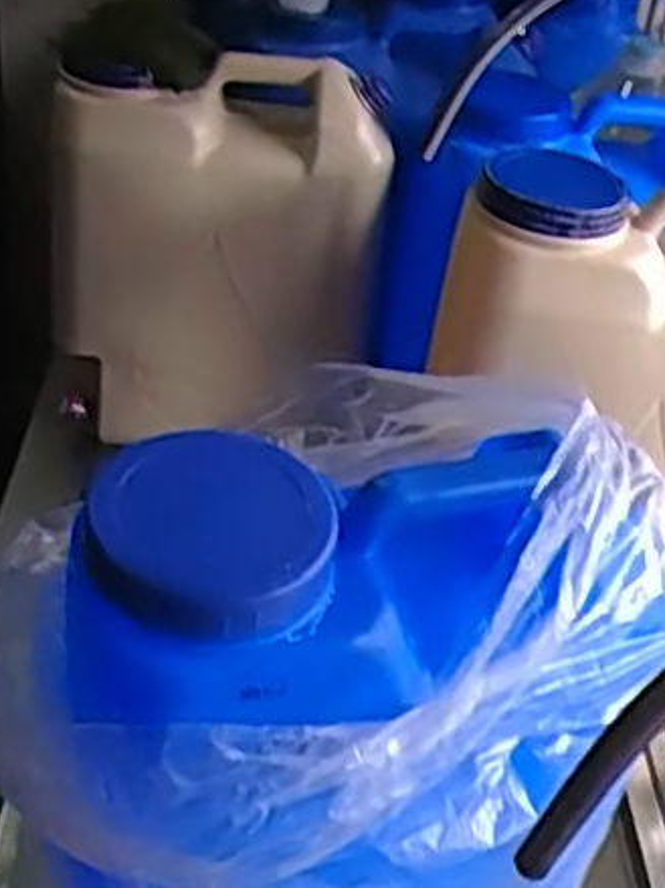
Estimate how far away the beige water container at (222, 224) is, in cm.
115.6
